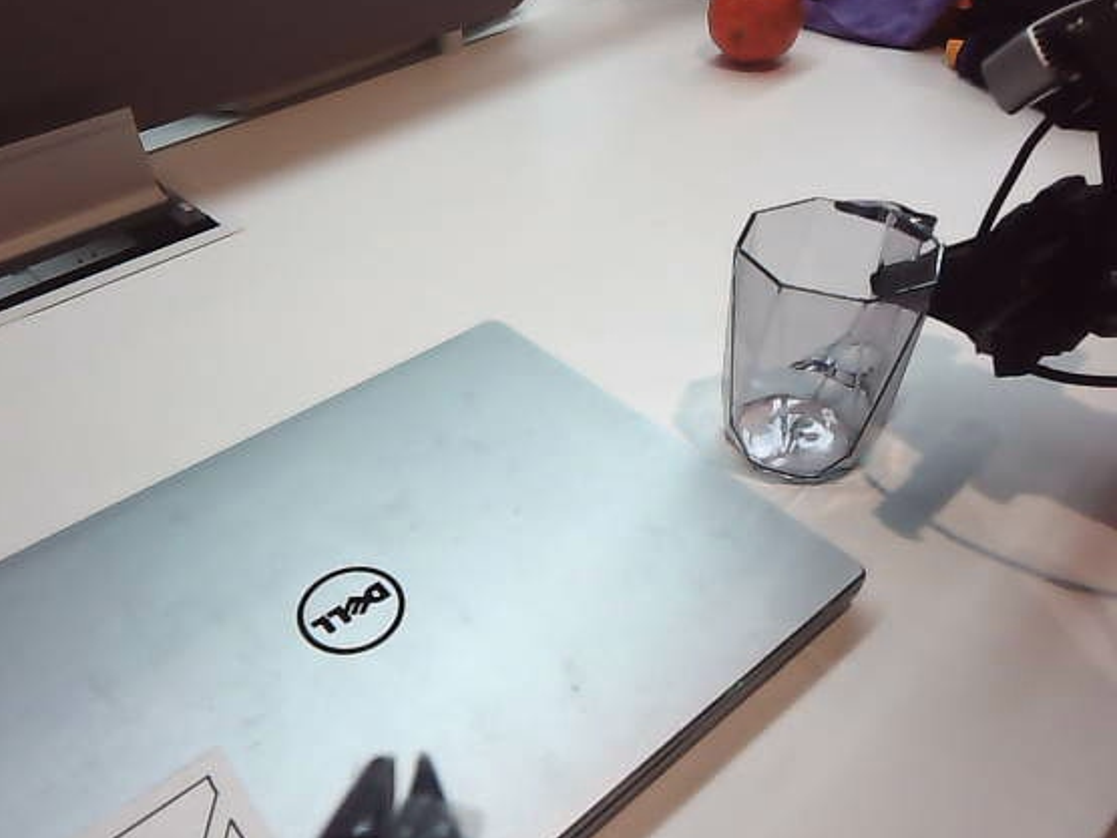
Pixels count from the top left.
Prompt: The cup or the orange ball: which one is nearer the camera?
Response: cup

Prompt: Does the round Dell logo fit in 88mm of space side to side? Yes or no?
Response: yes

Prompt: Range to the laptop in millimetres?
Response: 354

